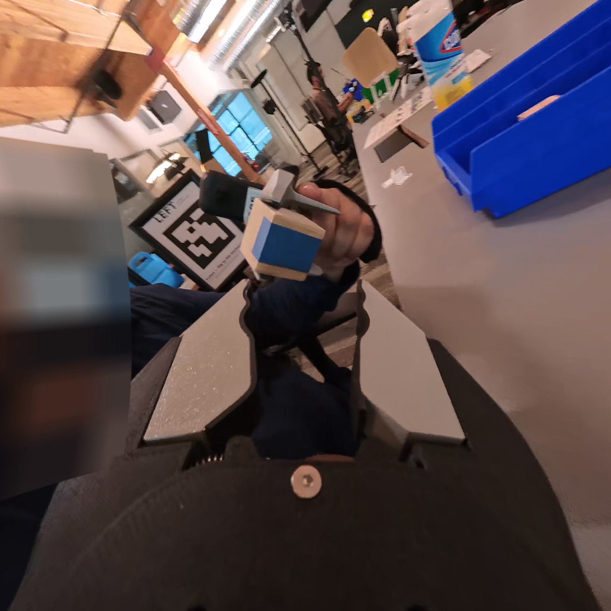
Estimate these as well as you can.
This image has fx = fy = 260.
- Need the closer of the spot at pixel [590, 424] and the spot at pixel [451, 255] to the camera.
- the spot at pixel [590, 424]
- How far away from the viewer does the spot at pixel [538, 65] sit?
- 359 millimeters
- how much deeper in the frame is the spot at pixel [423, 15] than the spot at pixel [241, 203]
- 259 millimeters
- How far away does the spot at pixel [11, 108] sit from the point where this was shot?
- 3130 millimeters
